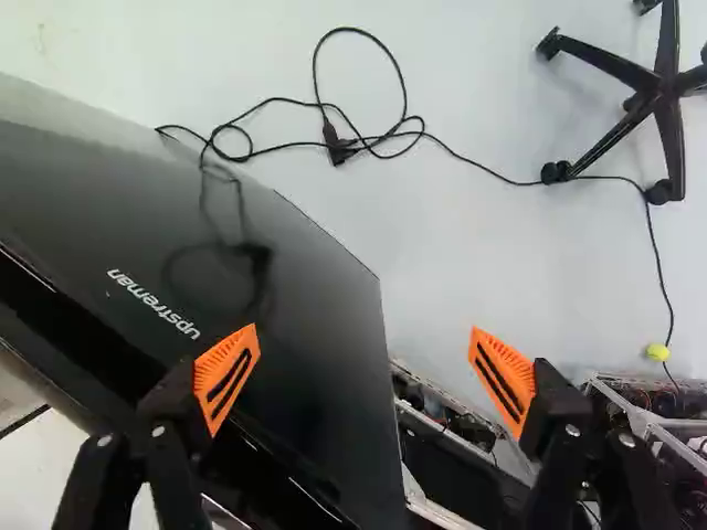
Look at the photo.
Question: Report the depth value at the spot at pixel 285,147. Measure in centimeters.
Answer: 85.3 cm.

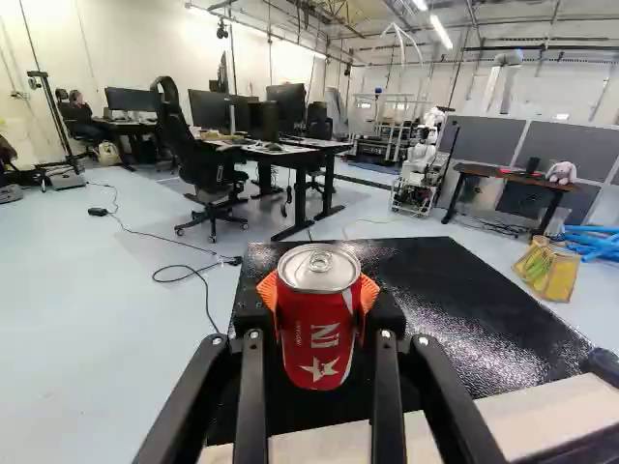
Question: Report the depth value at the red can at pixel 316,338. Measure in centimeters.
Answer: 15.1 cm.

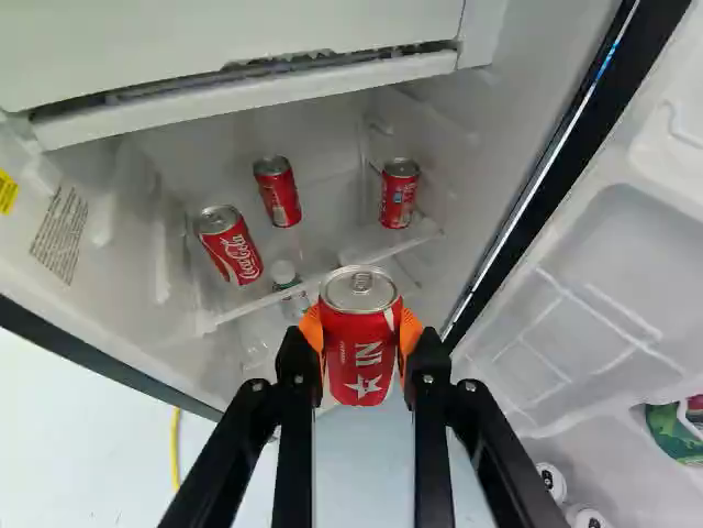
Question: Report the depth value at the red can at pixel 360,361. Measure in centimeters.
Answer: 17.2 cm.

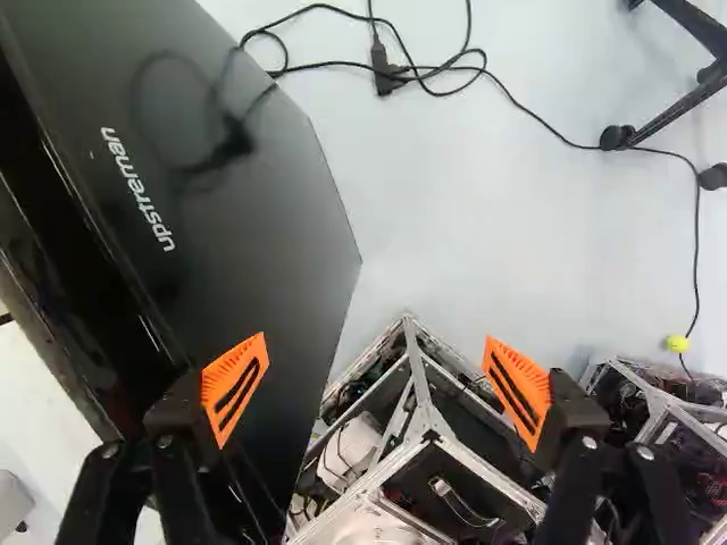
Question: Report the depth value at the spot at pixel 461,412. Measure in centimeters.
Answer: 66.3 cm.

